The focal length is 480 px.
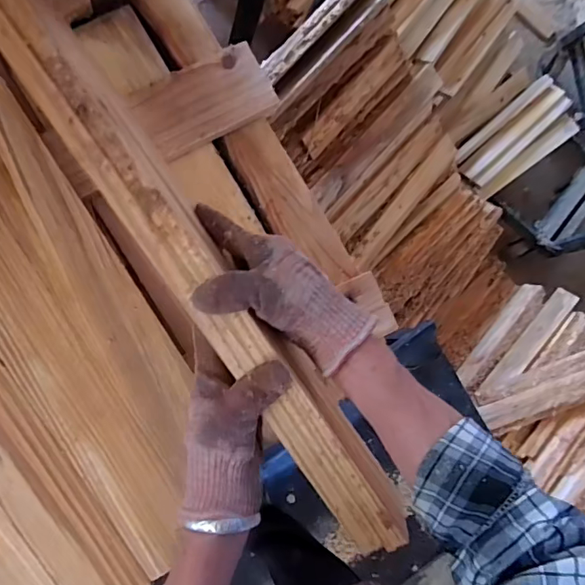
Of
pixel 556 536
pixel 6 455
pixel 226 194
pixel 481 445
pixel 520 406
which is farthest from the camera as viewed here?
pixel 520 406

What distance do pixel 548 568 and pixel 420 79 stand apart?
4.659 ft

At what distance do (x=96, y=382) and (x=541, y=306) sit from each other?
164.1 centimetres

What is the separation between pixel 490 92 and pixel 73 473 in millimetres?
1920

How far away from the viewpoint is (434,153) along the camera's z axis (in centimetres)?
152.9

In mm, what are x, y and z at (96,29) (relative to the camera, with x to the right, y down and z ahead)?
(-210, -277, 517)

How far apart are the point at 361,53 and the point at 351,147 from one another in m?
0.224

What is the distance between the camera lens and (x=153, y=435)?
0.463m

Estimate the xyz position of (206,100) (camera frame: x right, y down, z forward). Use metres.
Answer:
(-0.093, -0.203, 0.523)

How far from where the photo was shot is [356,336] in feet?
1.155

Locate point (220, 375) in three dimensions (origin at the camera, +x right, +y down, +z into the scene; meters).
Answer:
(-0.058, 0.067, 0.380)

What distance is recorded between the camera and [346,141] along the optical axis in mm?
1347

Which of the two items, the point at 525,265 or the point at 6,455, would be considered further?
the point at 525,265

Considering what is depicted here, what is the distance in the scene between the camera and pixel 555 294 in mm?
1748

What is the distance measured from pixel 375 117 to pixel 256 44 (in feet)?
2.191

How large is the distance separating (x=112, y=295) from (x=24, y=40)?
0.718 ft

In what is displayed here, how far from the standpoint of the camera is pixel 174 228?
356 mm

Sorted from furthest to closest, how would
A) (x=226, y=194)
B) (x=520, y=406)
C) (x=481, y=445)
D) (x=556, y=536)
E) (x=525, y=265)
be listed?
(x=525, y=265)
(x=520, y=406)
(x=226, y=194)
(x=481, y=445)
(x=556, y=536)

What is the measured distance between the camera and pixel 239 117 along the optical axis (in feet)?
1.741

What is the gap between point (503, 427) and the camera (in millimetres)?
1528

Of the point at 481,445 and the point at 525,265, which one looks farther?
the point at 525,265

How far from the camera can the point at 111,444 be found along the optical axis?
1.490 feet

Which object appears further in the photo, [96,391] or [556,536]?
[96,391]
